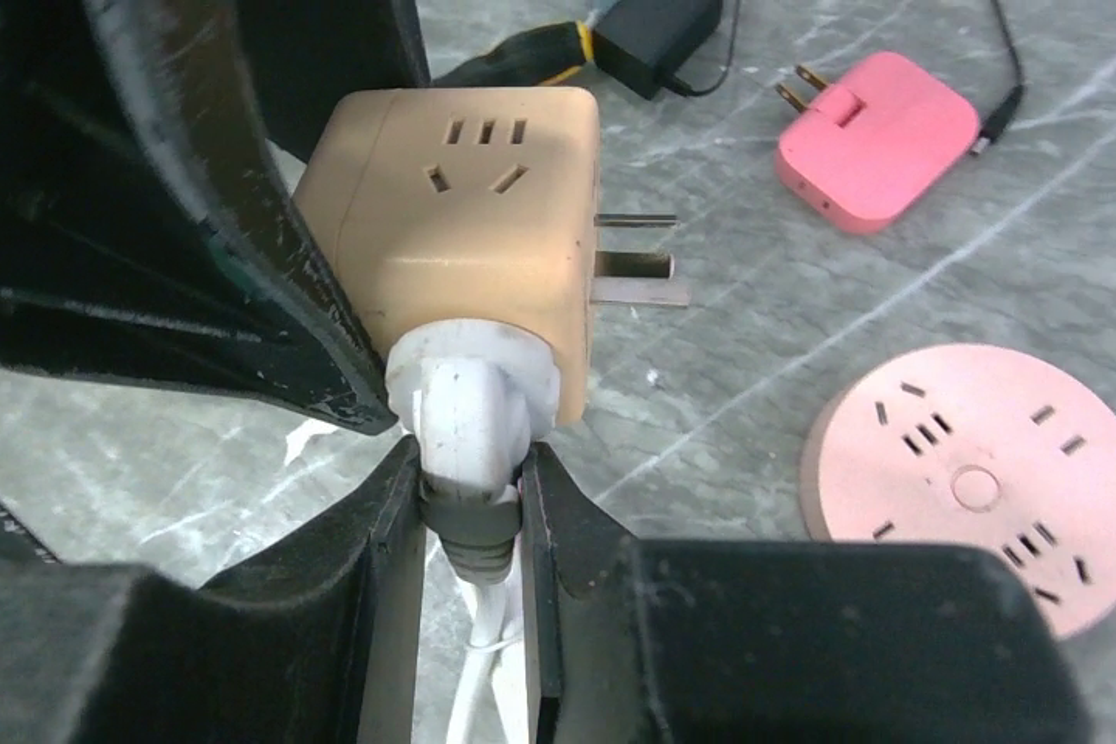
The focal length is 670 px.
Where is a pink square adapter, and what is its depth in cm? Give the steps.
Position in the image: (879, 135)
Endpoints: (801, 67), (924, 190)
Span in the image = sqrt((924 - 801)^2 + (190 - 67)^2) = 174 px
True span ≈ 7.3 cm
Depth = focal length * true span / span in the image = 670 * 7.3 / 174 = 28.1 cm
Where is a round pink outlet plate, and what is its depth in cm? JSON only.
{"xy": [971, 453], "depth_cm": 22.6}
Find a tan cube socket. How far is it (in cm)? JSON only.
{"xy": [451, 179], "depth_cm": 12.6}
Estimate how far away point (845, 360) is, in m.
0.27
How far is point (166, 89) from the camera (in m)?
0.07
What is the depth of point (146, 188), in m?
0.10
